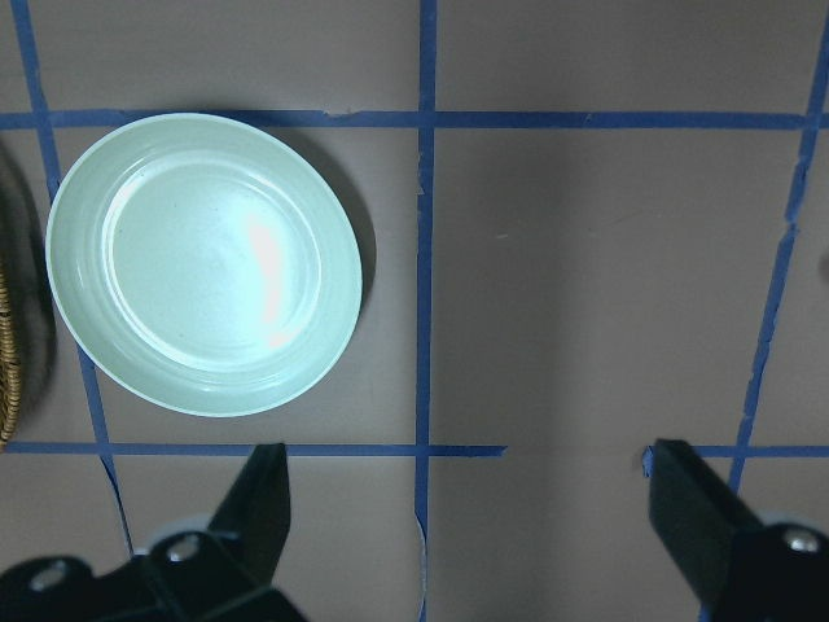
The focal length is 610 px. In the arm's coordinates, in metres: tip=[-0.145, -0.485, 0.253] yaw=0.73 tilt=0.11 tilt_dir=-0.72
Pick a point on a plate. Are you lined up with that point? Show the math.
Plate: pixel (202, 258)
Going straight down, the gripper lands at: (444, 247)
Error right in the image ≈ -0.159 m
Error up in the image ≈ -0.002 m
Image right, in the arm's axes = (cos(yaw), sin(yaw)) = (cos(0.73), sin(0.73)) = (0.745, 0.667)
Image up, in the arm's axes = (-sin(yaw), cos(yaw)) = (-0.667, 0.745)
Move = error right × image right + error up × image up = -0.159 × (0.745, 0.667) + (-0.002) × (-0.667, 0.745) = (-0.117, -0.108) m
Target = tip + move = (-0.145, -0.485) + (-0.117, -0.108) = (-0.262, -0.593) m
Distance to move = √((-0.117)² + (-0.108)²) = 0.159 m
Lined up (within 0.02 m)? 0.159 ≥ 0.02, so no
